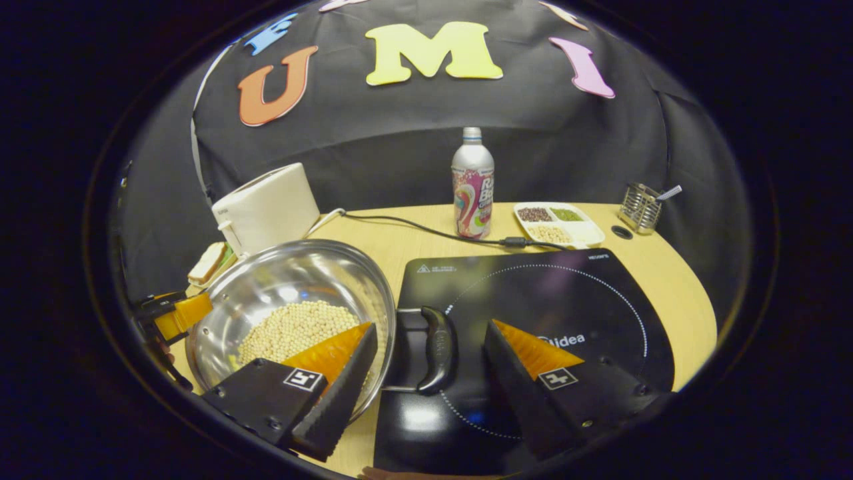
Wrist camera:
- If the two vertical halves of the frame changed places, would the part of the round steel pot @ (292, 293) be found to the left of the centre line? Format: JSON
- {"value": "no"}
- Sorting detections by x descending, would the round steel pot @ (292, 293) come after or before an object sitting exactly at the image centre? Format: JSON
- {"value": "after"}
